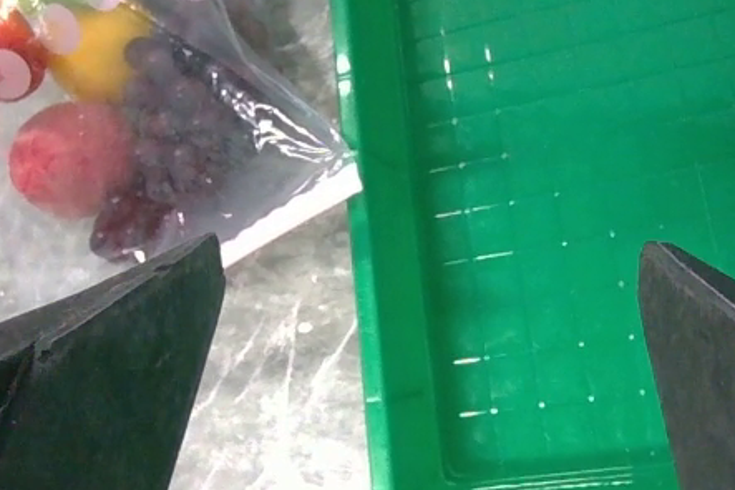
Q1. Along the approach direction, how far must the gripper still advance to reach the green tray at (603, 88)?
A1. About 0.212 metres.

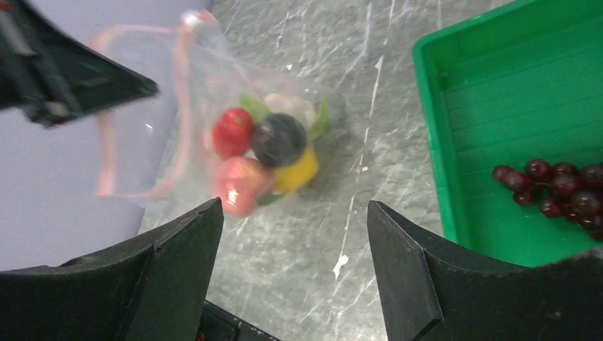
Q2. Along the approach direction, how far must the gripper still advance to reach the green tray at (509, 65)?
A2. About 0.243 metres.

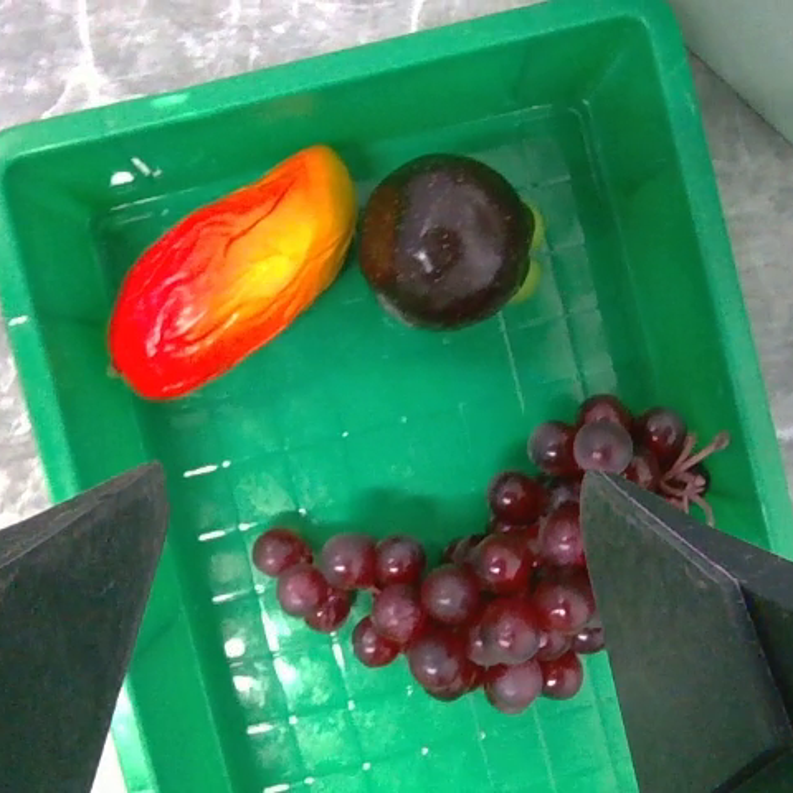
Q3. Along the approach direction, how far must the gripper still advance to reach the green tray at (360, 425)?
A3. About 0.101 metres.

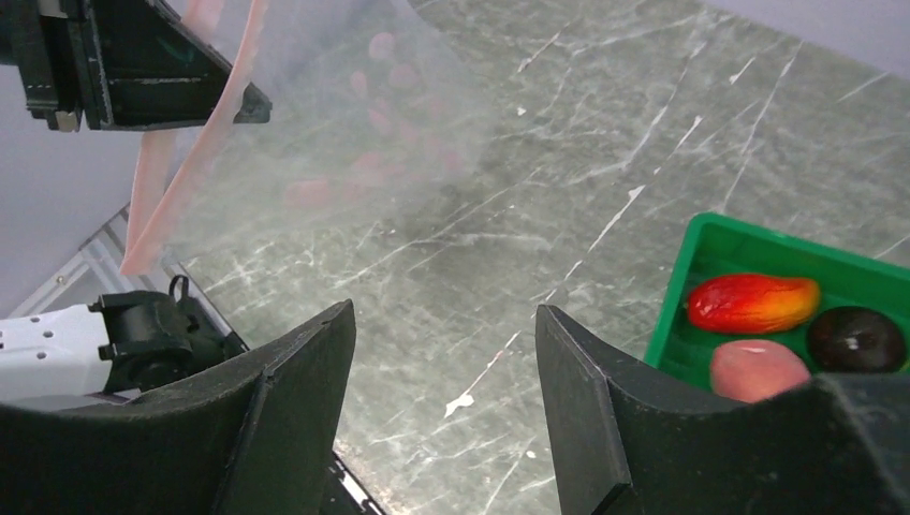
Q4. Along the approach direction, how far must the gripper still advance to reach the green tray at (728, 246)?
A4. About 0.209 metres.

